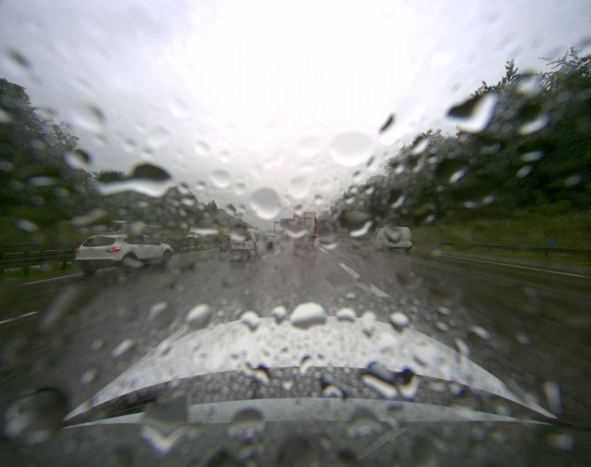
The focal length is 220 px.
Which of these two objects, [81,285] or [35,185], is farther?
[35,185]

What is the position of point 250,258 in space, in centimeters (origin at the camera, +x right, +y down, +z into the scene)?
(-310, 163, 1406)

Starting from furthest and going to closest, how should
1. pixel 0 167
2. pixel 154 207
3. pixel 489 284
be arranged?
pixel 154 207, pixel 0 167, pixel 489 284

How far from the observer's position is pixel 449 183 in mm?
32864

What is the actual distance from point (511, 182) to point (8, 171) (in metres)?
66.5

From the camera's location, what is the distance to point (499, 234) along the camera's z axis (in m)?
18.6

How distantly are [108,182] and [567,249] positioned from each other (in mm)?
90667

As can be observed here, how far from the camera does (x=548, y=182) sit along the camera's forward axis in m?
18.7

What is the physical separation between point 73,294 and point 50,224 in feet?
135

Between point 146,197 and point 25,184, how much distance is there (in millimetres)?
38908

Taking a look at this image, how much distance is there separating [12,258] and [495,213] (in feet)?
117

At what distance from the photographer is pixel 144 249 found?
1009cm

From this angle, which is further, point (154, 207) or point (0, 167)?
point (154, 207)

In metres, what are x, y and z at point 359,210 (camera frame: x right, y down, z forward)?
(18.16, -6.62, 66.91)

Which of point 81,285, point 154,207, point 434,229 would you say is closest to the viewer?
point 81,285

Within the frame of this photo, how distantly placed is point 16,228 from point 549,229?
5947 centimetres

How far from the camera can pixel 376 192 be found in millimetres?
62442

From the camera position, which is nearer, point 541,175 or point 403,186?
point 541,175

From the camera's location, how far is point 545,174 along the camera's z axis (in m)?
18.9

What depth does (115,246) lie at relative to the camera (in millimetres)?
8665

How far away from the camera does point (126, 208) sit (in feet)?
199

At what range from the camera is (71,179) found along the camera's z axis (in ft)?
153

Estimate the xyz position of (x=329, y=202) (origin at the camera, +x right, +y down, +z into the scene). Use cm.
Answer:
(333, -322, 2469)
